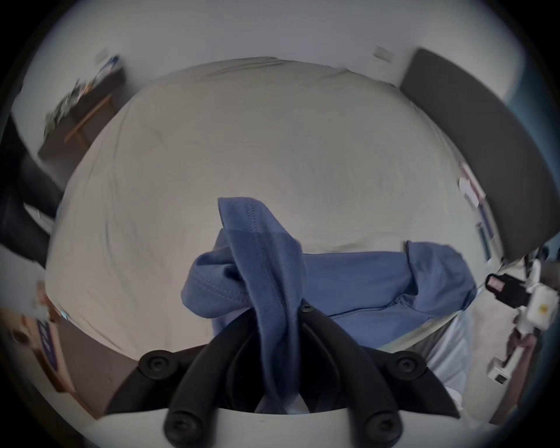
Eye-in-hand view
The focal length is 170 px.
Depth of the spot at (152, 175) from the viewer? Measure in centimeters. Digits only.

31.1

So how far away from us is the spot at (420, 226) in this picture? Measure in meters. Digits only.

0.266

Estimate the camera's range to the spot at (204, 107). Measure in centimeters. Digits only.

43.6

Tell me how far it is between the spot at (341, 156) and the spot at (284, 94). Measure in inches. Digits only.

13.9

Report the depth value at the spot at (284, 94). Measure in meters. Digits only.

0.465

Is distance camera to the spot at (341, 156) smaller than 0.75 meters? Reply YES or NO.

YES

